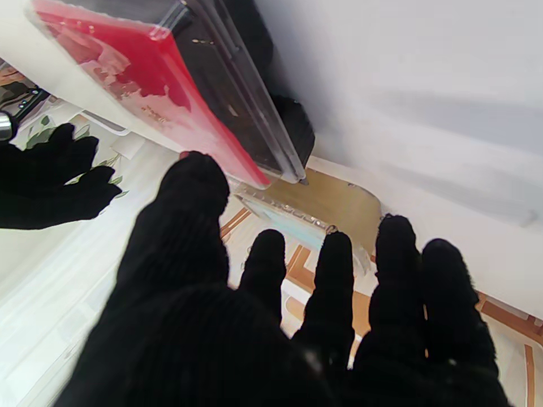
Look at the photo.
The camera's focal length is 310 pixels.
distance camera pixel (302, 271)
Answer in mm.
Close to 520 mm.
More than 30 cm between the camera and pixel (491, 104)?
No
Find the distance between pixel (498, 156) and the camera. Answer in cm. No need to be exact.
15 cm from the camera.
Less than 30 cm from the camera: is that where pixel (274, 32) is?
Yes
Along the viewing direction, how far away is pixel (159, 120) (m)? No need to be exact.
Somewhere near 0.21 m.
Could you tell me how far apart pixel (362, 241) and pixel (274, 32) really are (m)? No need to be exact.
Estimated: 0.19 m.
